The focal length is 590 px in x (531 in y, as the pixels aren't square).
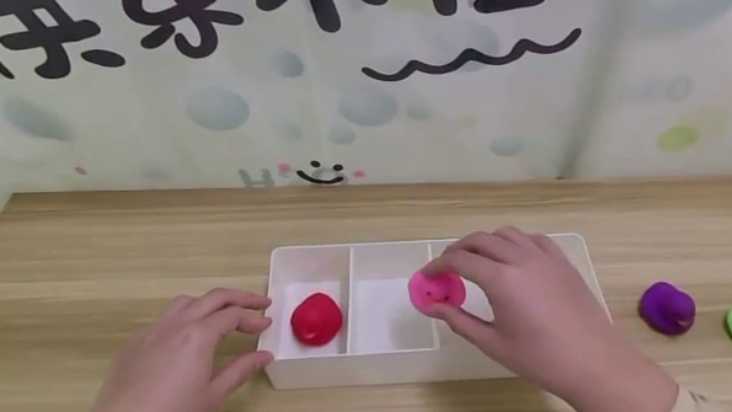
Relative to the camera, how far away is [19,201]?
2.394 feet

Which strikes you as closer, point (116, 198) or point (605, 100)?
point (605, 100)

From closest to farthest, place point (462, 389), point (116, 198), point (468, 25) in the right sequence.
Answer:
point (468, 25), point (462, 389), point (116, 198)

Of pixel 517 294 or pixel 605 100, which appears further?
pixel 605 100

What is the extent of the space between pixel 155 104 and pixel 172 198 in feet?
0.555

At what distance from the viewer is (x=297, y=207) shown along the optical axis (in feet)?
2.263

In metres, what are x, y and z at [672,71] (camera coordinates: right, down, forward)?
(0.308, -0.147, 0.555)

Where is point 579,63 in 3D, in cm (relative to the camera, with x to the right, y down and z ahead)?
(20.4, -14.8, 53.1)

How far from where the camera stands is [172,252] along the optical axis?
65.6 centimetres

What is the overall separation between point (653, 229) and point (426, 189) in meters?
0.258

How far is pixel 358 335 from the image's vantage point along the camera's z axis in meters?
0.578

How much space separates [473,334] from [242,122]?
332 millimetres

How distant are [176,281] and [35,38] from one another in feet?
0.938

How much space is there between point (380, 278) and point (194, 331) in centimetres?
21.6

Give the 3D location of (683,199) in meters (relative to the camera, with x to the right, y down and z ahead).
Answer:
(0.372, -0.007, 0.670)

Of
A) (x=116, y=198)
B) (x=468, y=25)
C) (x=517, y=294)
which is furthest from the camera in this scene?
(x=116, y=198)

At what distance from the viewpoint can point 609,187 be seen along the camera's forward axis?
2.260 ft

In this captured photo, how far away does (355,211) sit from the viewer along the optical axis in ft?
2.243

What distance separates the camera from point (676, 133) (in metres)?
0.633

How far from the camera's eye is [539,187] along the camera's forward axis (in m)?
0.694

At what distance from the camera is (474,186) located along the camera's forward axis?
703mm

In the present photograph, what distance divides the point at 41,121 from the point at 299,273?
308mm
